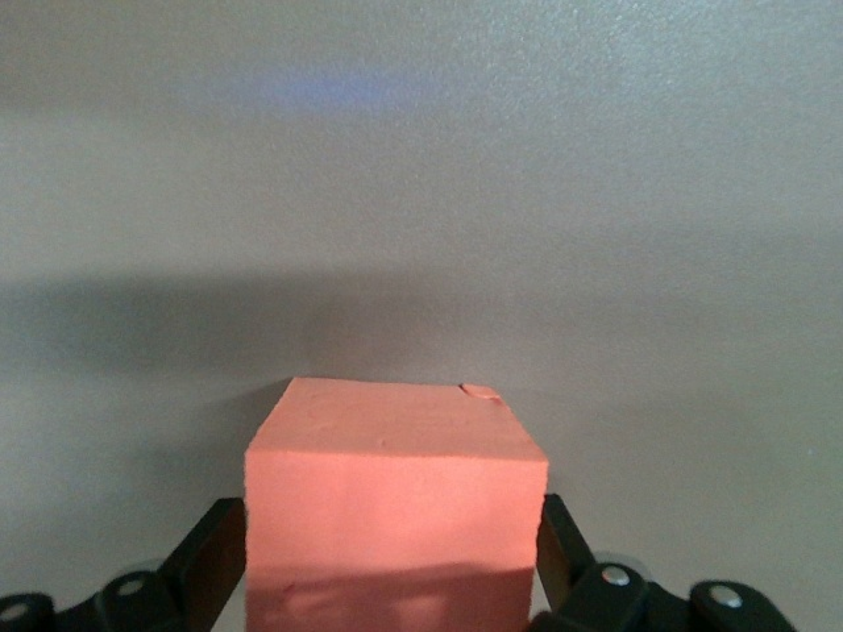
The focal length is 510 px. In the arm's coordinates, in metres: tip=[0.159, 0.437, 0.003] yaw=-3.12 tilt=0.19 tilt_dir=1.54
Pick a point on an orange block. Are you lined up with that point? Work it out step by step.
Orange block: pixel (395, 506)
Going straight down, the gripper lands at: (392, 481)
Gap right in the picture ≈ 0.006 m
Gap up in the picture ≈ 0.036 m (as if seen from straight overhead; perspective puts the point's pixel below the landing spot)
Picture right, in the arm's axes = (cos(yaw), sin(yaw)) = (cos(-3.12), sin(-3.12)) = (-1.000, -0.022)
Picture up, in the arm's axes = (-sin(yaw), cos(yaw)) = (0.022, -1.000)
Move = gap right · picture right + gap up · picture up = 0.006 · (-1.000, -0.022) + 0.036 · (0.022, -1.000) = (-0.005, -0.036) m
New position = tip + move = (0.159, 0.437) + (-0.005, -0.036) = (0.154, 0.401) m
Length of the move = √((-0.005)² + (-0.036)²) = 0.036 m
Lined up (within 0.02 m)? 0.036 ≥ 0.02, so no
